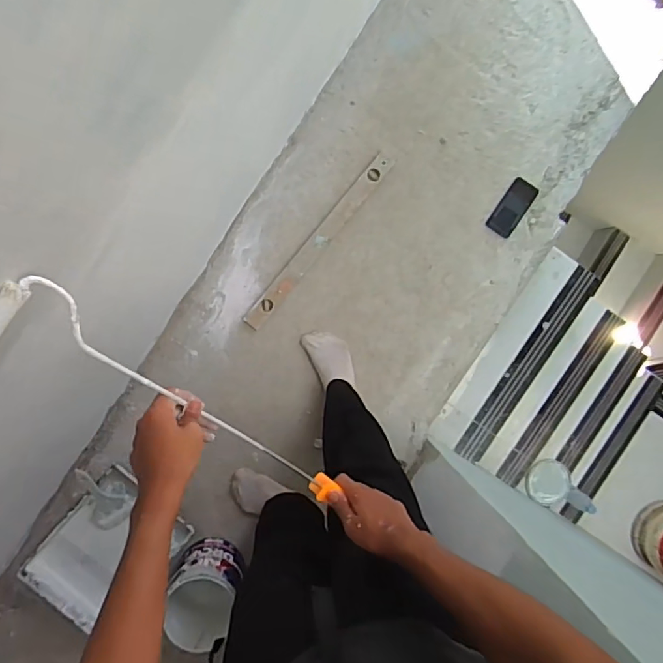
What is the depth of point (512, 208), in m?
1.403
